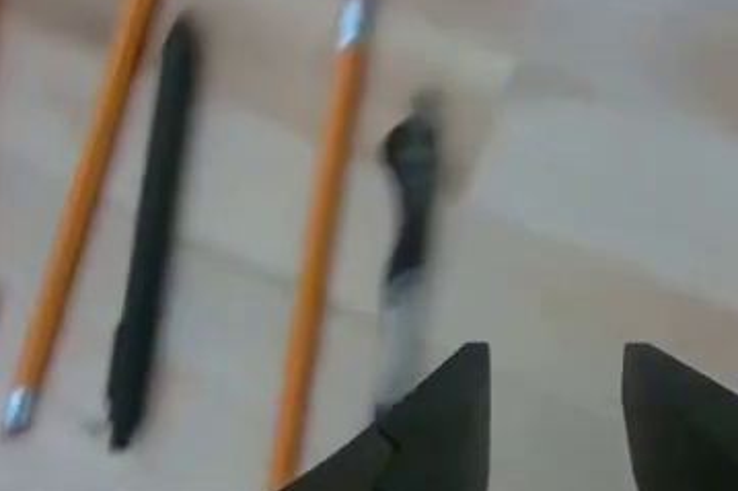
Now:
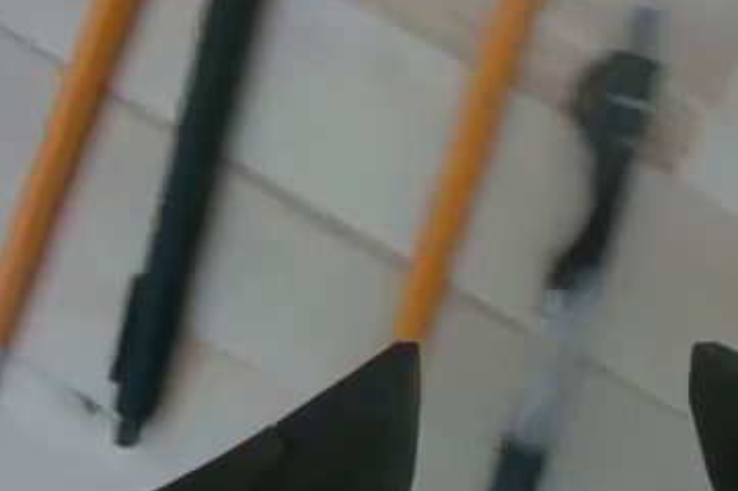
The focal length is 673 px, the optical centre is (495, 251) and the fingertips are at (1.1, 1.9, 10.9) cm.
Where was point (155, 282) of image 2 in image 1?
[132, 324]
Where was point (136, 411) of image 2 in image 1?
[123, 426]
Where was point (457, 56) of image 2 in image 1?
[311, 139]
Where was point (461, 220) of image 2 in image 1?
[326, 251]
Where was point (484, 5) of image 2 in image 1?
[324, 103]
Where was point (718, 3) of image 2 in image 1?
[473, 79]
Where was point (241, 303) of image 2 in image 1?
[191, 337]
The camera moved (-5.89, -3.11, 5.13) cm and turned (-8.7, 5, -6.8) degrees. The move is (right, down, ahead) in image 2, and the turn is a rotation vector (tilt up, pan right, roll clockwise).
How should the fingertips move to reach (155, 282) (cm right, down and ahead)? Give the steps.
Same point in image 1: (132, 324)
Lens distortion: small
Without the rotation = (132, 324) rotated by (8.7, -5, 6.8) degrees = (52, 173)
Parallax in y = 173 - 282 = -109 px
Pixels from centre = 173 - 251 = -78 px
Depth = (focal length · move down - pixels from centre · move ahead) / parallax = (673 · (-3.11) - (-78) · 5.13) / (-109) = (-2093.03 - (-400.14)) / (-109) = -1692.89 / (-109) = 15.5 cm
Right of the camera = (x - centre x) · depth / focal length = (155 - 495) · 15.5 / 673 = -7.8 cm
Down from the camera = (y - centre y) · depth / focal length = (282 - 251) · 15.5 / 673 = 0.7 cm
From the fingertips = (right, down, depth) - fingertips = (-7.8, 0.7, 15.5) - (1.1, 1.9, 10.9) = (-8.9, -1.2, 4.6) cm
Is that point where the fingertips would close? no
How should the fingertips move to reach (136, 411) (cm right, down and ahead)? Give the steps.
Same point in image 1: (123, 426)
Lens distortion: small
Without the rotation = (123, 426) rotated by (8.7, -5, 6.8) degrees = (39, 277)
Parallax in y = 277 - 411 = -134 px
Pixels from centre = 277 - 251 = 26 px
Depth = (focal length · move down - pixels from centre · move ahead) / parallax = (673 · (-3.11) - 26 · 5.13) / (-134) = (-2093.03 - 133.38) / (-134) = -2226.41 / (-134) = 16.6 cm
Right of the camera ≈ -9.0 cm
Down from the camera ≈ 4.0 cm
From the fingertips = (right, down, depth) - fingertips = (-9.0, 4.0, 16.6) - (1.1, 1.9, 10.9) = (-10.1, 2.1, 5.7) cm
Is that point where the fingertips would close? no
